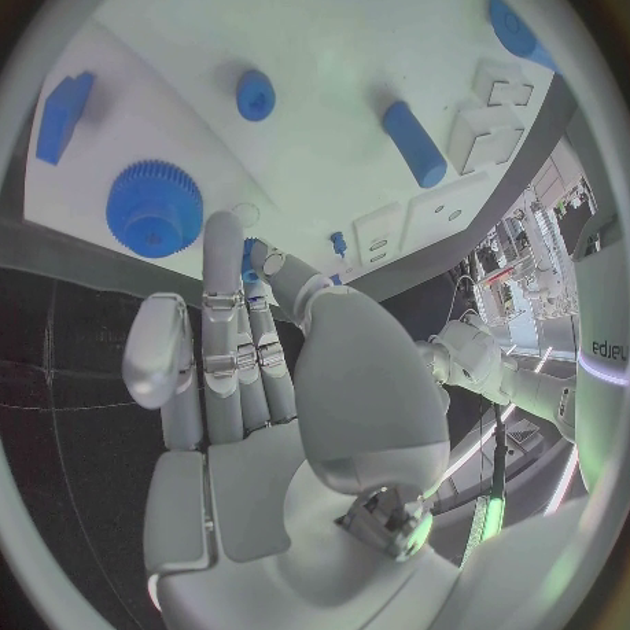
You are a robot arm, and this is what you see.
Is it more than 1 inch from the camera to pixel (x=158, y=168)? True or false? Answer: true
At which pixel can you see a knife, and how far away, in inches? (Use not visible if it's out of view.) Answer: not visible
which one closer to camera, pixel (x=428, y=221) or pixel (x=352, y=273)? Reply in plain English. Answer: Pixel (x=428, y=221), it seems.
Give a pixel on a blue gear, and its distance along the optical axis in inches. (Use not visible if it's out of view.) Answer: (x=155, y=207), 2.7 inches
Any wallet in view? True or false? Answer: false
